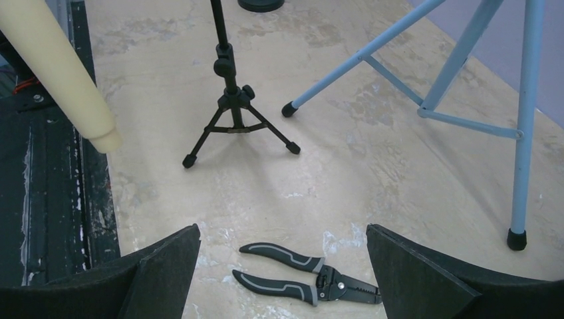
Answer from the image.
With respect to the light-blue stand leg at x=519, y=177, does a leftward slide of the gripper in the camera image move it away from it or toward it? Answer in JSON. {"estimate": "away from it"}
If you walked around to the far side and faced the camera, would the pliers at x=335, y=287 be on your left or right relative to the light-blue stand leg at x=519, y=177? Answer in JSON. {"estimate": "right"}
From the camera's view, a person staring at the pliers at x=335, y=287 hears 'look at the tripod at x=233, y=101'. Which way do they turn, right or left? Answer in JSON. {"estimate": "left"}
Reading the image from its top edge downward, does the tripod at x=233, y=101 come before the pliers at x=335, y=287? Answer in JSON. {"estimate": "yes"}
